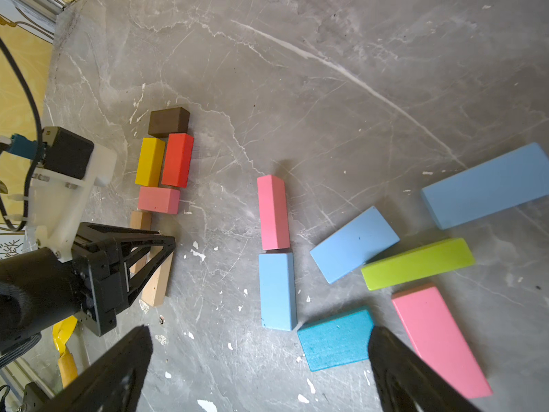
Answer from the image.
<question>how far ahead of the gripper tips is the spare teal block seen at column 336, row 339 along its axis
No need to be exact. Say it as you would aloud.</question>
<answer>five centimetres</answer>
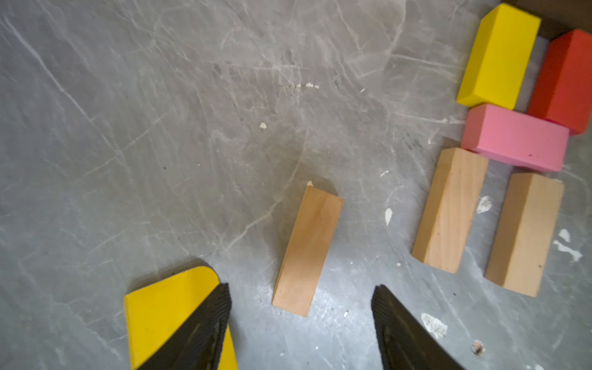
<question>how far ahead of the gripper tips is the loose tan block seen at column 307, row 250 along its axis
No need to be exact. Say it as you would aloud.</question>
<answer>four centimetres</answer>
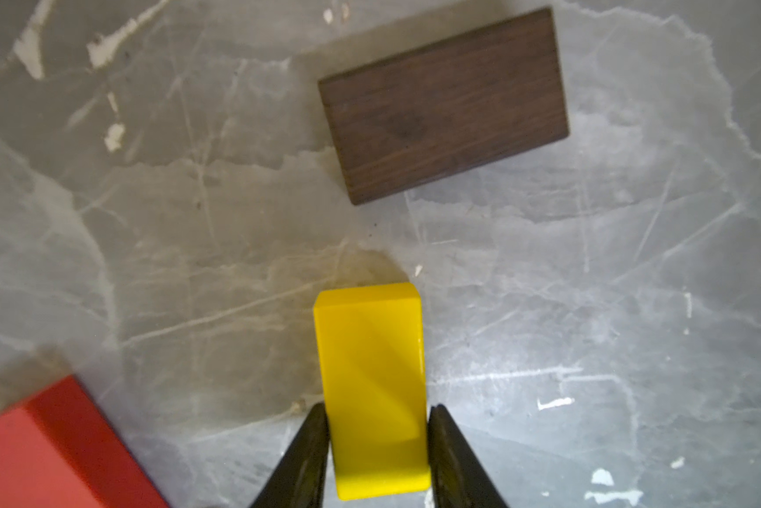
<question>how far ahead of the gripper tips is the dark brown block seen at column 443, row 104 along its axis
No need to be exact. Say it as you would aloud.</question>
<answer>two centimetres</answer>
